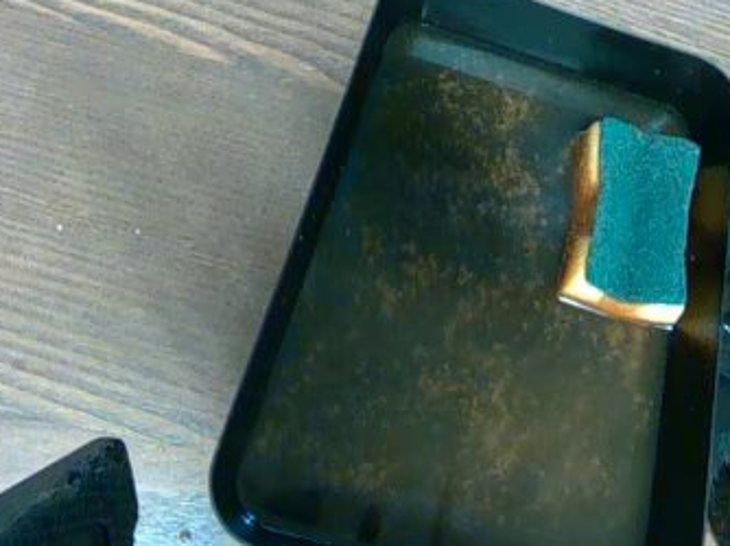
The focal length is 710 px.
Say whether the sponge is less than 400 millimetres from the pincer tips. Yes.
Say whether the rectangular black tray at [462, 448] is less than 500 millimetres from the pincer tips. Yes.
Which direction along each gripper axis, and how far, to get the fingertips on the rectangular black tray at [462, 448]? 15 millimetres to the right, then 143 millimetres down, then 158 millimetres forward.
